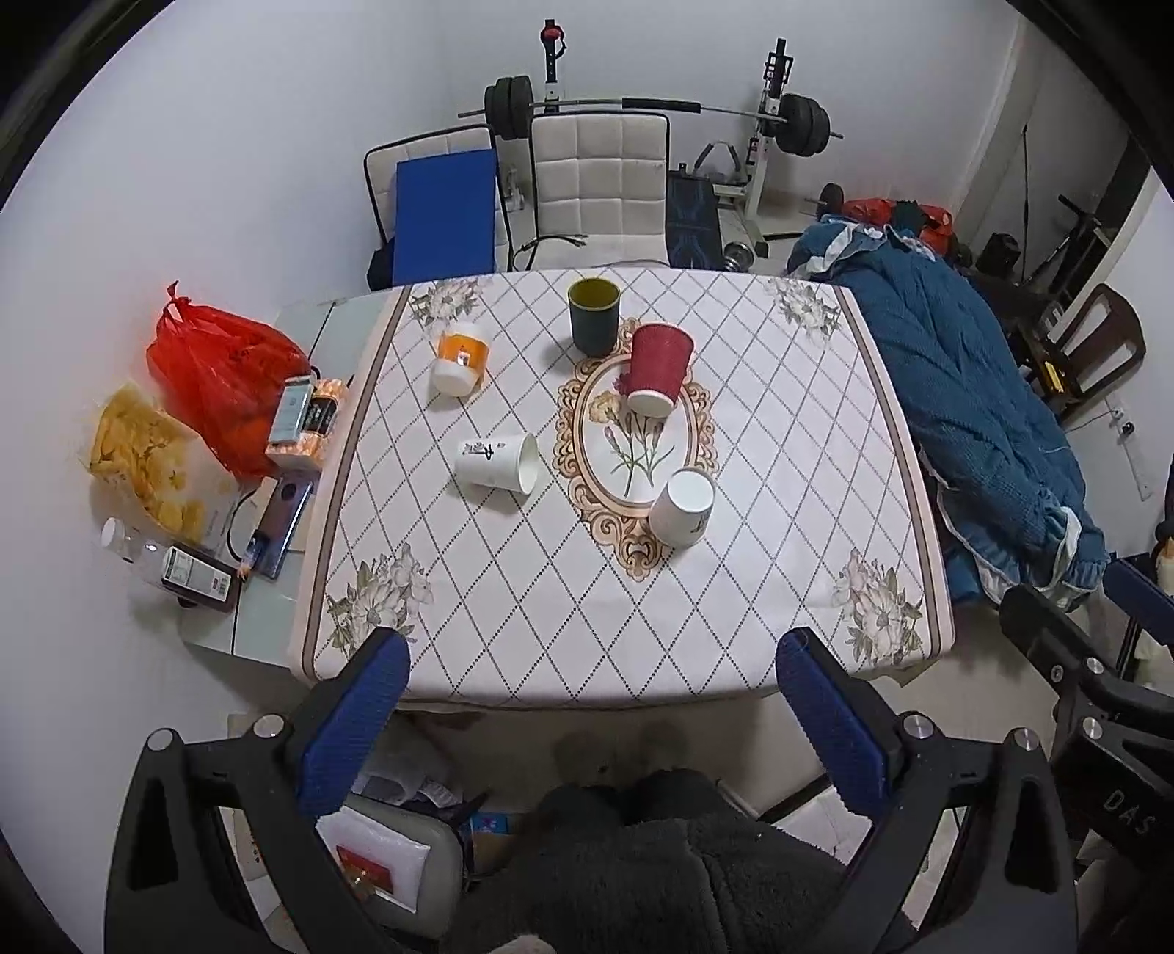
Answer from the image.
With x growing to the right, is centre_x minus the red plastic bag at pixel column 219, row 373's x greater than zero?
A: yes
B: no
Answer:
A: yes
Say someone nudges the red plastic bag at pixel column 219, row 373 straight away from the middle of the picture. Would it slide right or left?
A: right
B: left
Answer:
B: left
